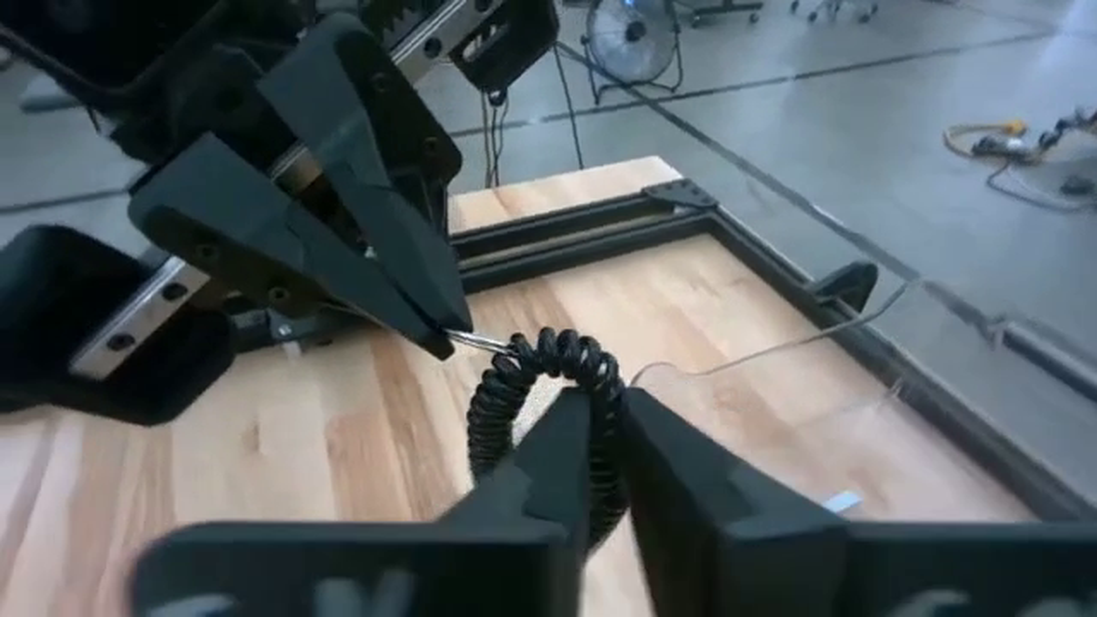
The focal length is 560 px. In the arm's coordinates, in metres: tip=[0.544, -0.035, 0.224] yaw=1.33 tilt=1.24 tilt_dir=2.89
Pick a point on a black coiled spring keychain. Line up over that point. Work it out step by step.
Black coiled spring keychain: at (569, 353)
Going straight down, the gripper lands: below the picture
Error right in the picture: about -0.006 m
Error up in the picture: about 0.009 m
Picture right, in the arm's axes = (cos(yaw), sin(yaw)) = (cos(1.33), sin(1.33)) = (0.238, 0.971)
Picture up, in the arm's axes = (-sin(yaw), cos(yaw)) = (-0.971, 0.238)
Move = error right * picture right + error up * picture up = -0.006 * (0.238, 0.971) + 0.009 * (-0.971, 0.238) = (-0.010, -0.004) m
New position = tip + move = (0.544, -0.035) + (-0.010, -0.004) = (0.534, -0.039) m
Distance to move = sqrt((-0.010)^2 + (-0.004)^2) = 0.011 m
Lined up to begin with (within 0.02 m)? 0.011 < 0.02, so yes
